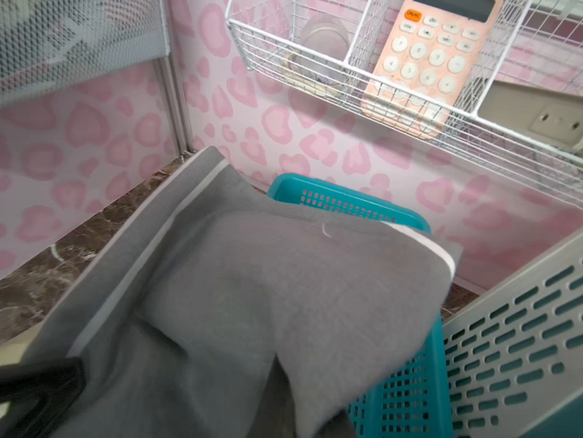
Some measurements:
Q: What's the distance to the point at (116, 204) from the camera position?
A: approx. 47.1 centimetres
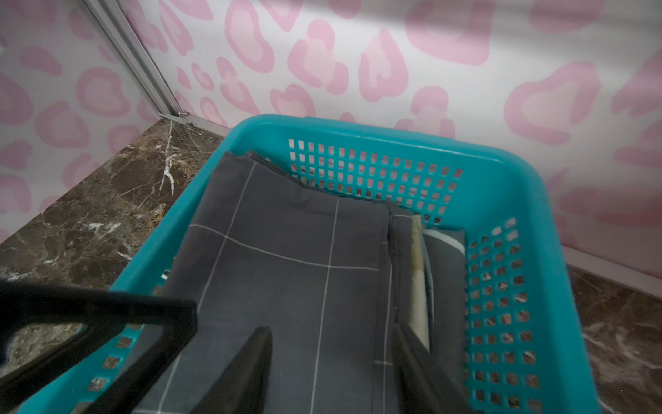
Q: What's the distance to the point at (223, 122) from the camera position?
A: approx. 41.9 centimetres
